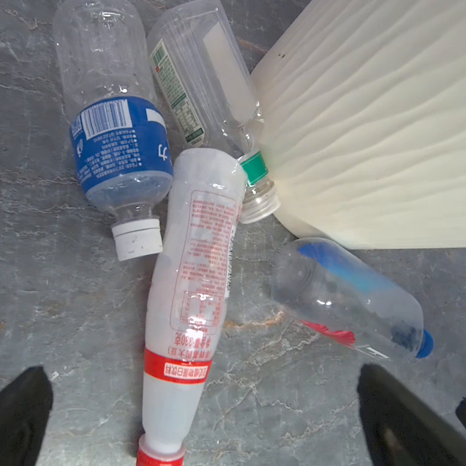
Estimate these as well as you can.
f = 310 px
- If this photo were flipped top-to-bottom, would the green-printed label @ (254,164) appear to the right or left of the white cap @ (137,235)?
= right
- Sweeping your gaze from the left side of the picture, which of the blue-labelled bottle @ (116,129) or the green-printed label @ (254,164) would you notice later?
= the green-printed label
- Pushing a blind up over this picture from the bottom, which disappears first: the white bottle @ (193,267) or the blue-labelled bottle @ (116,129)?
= the white bottle
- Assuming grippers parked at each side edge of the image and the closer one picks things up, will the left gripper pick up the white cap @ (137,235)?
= yes
